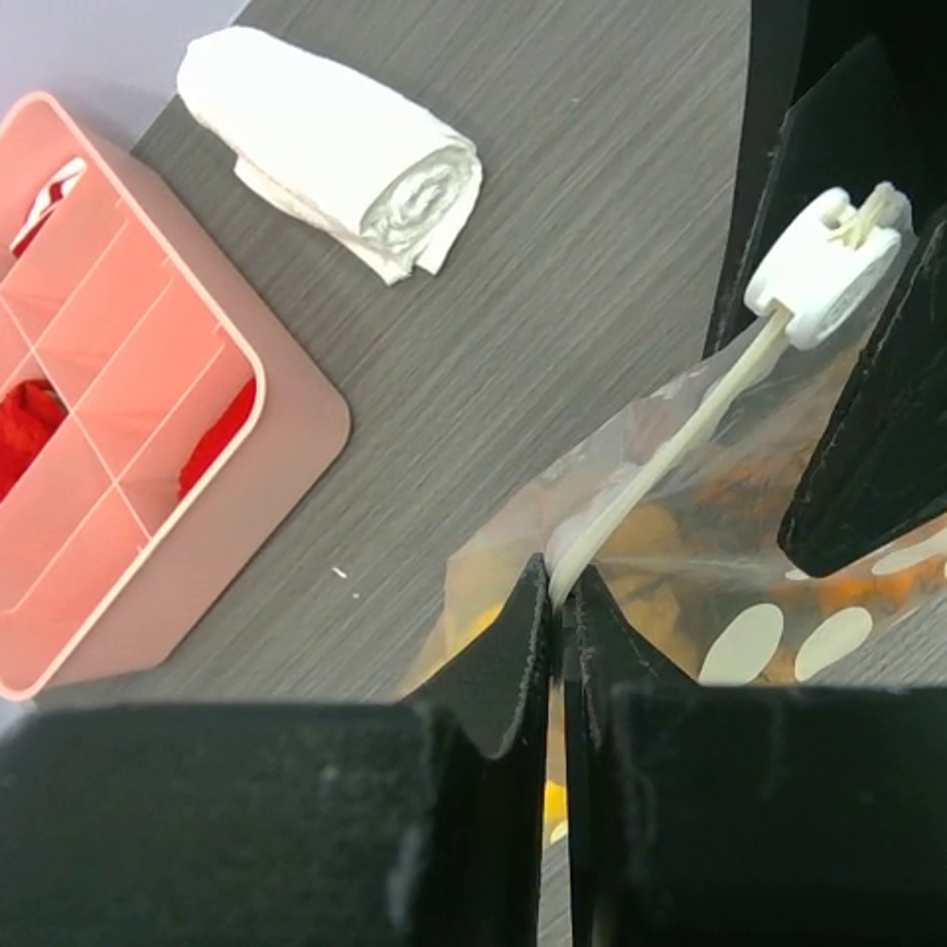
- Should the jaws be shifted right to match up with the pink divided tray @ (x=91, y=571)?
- no
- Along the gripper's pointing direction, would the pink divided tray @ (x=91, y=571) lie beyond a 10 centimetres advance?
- yes
